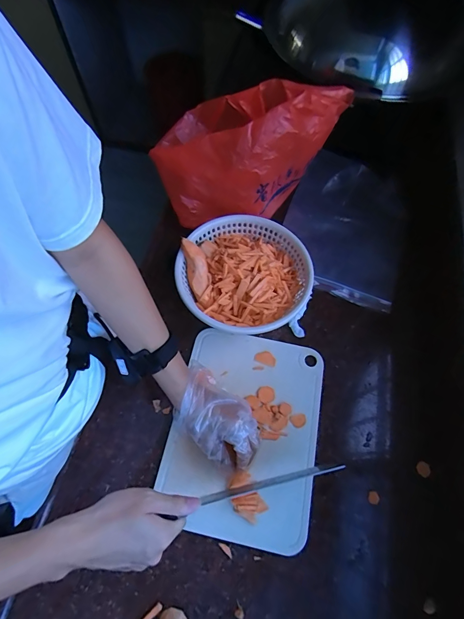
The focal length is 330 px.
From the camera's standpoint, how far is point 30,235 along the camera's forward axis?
0.27m

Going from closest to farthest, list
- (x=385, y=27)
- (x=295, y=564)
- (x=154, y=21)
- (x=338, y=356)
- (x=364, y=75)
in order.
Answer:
(x=295, y=564)
(x=338, y=356)
(x=364, y=75)
(x=385, y=27)
(x=154, y=21)

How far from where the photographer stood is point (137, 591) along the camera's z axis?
413 mm

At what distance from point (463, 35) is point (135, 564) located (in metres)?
1.03

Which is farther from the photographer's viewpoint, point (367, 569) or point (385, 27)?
point (385, 27)

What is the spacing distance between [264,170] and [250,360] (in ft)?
1.05

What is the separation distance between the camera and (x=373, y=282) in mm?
613

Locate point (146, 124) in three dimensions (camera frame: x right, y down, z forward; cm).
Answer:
(-50.5, -109.9, 193.9)

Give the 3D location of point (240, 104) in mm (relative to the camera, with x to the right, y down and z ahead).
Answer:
(13, -337, 537)

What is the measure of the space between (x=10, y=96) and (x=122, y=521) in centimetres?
37.1

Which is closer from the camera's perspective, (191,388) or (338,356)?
(191,388)

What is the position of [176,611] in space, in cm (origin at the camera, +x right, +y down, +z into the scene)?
(-6.8, 37.3, 40.3)

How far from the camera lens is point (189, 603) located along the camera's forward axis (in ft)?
1.35

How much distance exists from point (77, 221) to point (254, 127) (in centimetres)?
35.8

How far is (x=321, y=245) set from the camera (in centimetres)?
64.8

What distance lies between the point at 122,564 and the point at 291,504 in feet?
0.75

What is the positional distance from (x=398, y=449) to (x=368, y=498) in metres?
0.09

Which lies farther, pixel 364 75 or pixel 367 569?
pixel 364 75

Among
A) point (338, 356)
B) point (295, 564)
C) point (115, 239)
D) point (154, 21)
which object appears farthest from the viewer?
point (154, 21)

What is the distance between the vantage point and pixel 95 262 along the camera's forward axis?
342mm

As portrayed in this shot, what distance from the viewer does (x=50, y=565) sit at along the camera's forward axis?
0.30 meters

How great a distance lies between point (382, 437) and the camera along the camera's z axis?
19.72 inches

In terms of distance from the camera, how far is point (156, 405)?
51.2 cm
